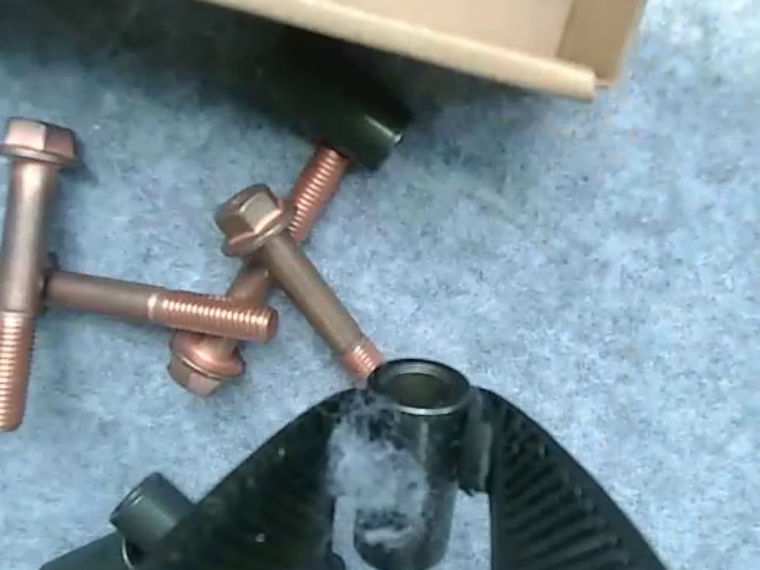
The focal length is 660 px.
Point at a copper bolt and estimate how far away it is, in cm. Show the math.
Pixel: (40, 148)
Opposite edges: (26, 400), (32, 121)
Span in the image = sqrt((32 - 26)^2 + (400 - 121)^2) = 279 px
Actual span ≈ 6.6 cm
Distance = focal length * actual span / span in the image = 660 * 6.6 / 279 = 15.6 cm
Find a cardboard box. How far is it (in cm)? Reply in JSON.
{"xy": [529, 8], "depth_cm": 15.5}
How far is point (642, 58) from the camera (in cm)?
16.0
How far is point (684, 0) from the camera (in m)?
0.156
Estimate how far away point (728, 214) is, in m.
0.172
